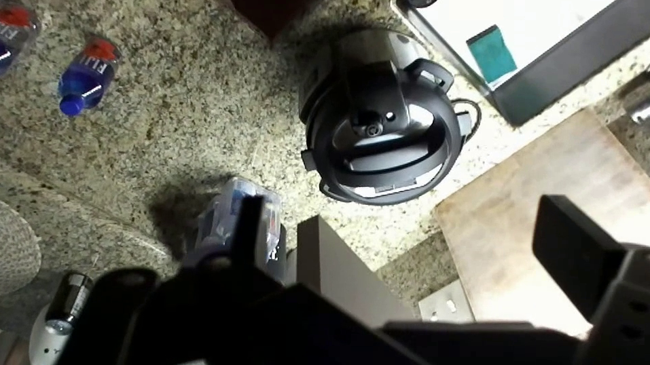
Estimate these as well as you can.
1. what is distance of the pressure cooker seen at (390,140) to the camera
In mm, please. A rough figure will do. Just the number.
720
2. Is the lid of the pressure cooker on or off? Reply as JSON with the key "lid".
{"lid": "on"}
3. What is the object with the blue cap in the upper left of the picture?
It is a small plastic bottle.
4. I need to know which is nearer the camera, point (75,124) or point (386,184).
point (386,184)
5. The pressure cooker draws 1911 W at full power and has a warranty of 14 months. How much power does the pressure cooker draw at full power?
1911 W at full power
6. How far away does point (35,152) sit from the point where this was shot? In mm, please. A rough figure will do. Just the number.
974
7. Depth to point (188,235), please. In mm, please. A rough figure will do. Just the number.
1129
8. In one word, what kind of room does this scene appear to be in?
Kitchen
